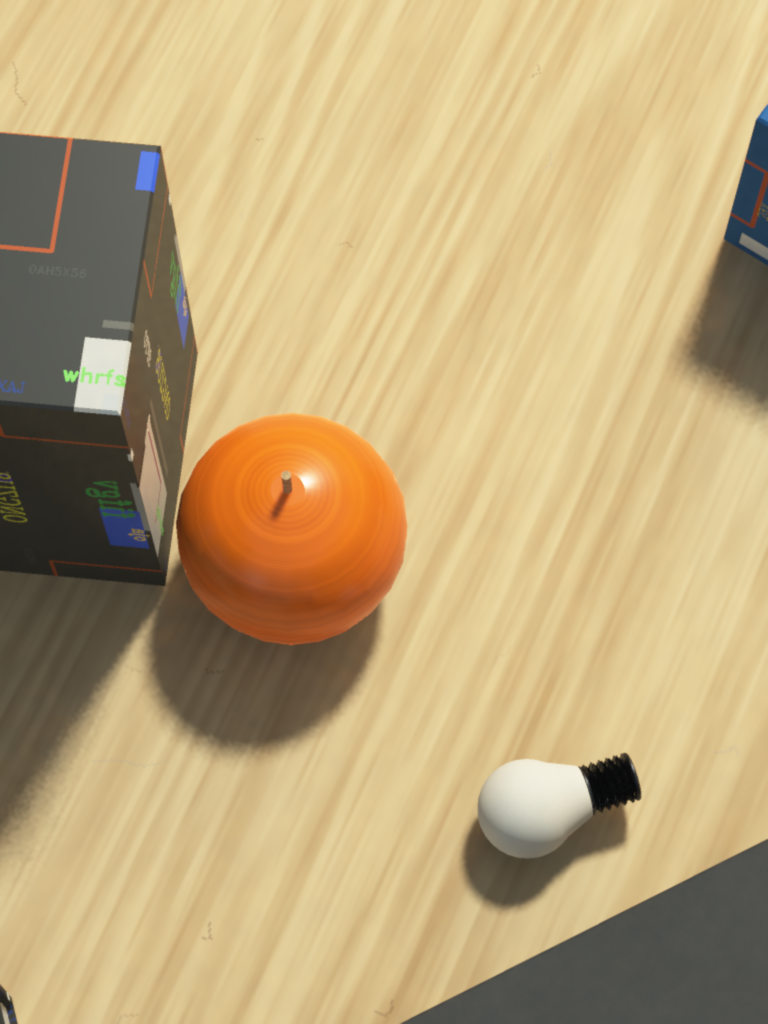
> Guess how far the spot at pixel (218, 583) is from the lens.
642 millimetres
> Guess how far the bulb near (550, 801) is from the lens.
639 millimetres
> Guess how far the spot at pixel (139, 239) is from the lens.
589 millimetres
